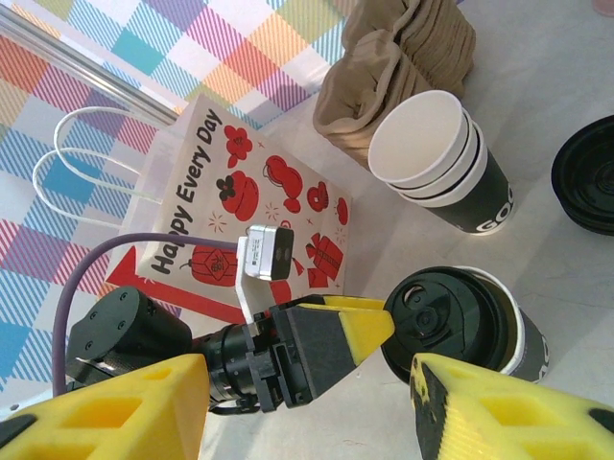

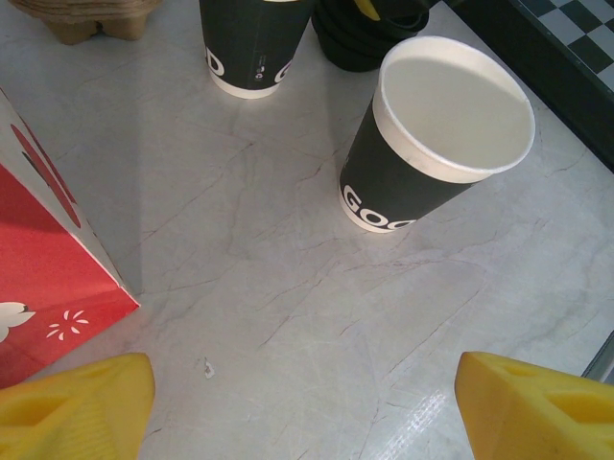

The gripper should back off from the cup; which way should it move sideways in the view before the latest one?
Left.
